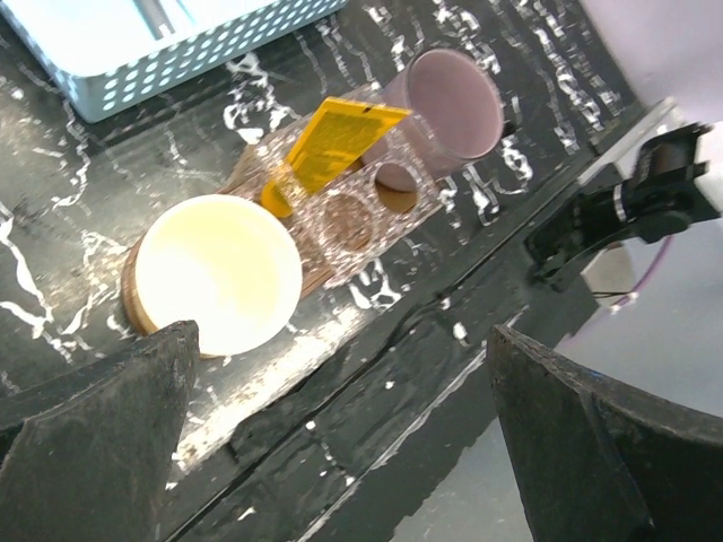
What depth would a depth sensor at the camera report for the spot at pixel <353, 44>? Report lengths in cm. Leave out the unit.
Answer: 46.9
What's the distance between the spot at pixel <67, 459> and the spot at pixel <37, 191>? Report lengths in cm. Leave out the unit.
Answer: 30.9
Check which of the spot at pixel <134, 185> and the spot at pixel <109, 492> is farther from the camera.
Answer: spot at pixel <134, 185>
Depth comparison between the spot at pixel <699, 448> and the spot at pixel <636, 38>: which is farther?
Answer: spot at pixel <636, 38>
Depth to the spot at pixel <37, 191>, please. Report lengths in cm. Leave out the unit.
Answer: 32.2
Quick one: depth of the spot at pixel <67, 459>? Report lengths in cm. Leave out the unit.
Answer: 7.8
What's the straight distance from the spot at pixel <134, 185> over to the spot at pixel <353, 44>? Report lengths in cm. Leave out the unit.
Answer: 25.0
Measure the spot at pixel <636, 38> to the spot at pixel <699, 448>, straight line. Report lengths in cm. Leave out the unit.
Answer: 79.1
